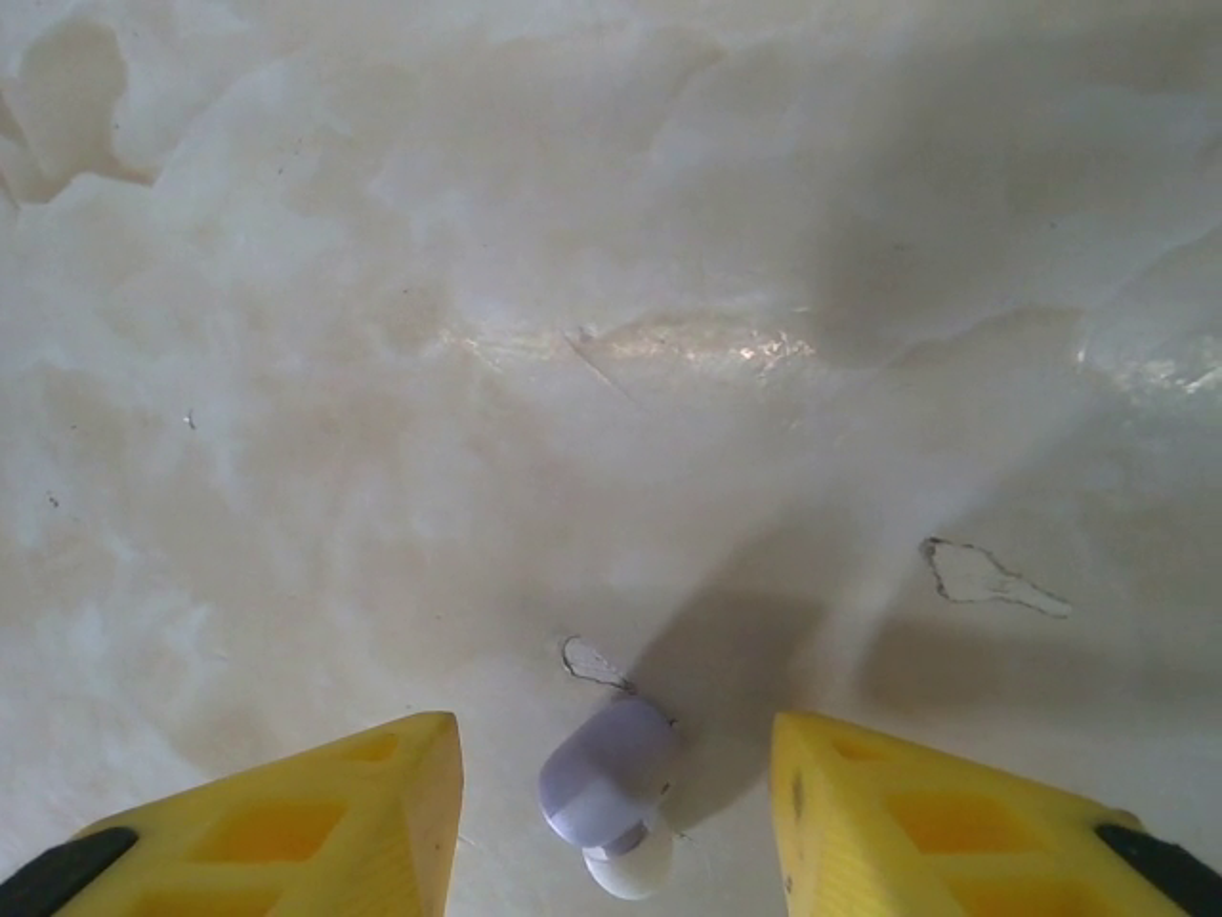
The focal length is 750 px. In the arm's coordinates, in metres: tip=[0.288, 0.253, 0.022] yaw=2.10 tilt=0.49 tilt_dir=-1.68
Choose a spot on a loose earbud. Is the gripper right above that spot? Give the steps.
Loose earbud: at (611, 788)
Going straight down, the gripper lands at: (634, 727)
Error right in the image ≈ -0.001 m
Error up in the image ≈ -0.005 m
Image right, in the arm's axes = (cos(yaw), sin(yaw)) = (cos(2.10), sin(2.10)) = (-0.505, 0.863)
Image up, in the arm's axes = (-sin(yaw), cos(yaw)) = (-0.863, -0.505)
Move = error right * image right + error up * image up = -0.001 * (-0.505, 0.863) + (-0.005) * (-0.863, -0.505) = (0.005, 0.002) m
Goal = tip + move = (0.288, 0.253) + (0.005, 0.002) = (0.293, 0.255) m
Distance to move = sqrt(0.005^2 + 0.002^2) = 0.005 m
Lined up (within 0.02 m)? 0.005 < 0.02, so yes
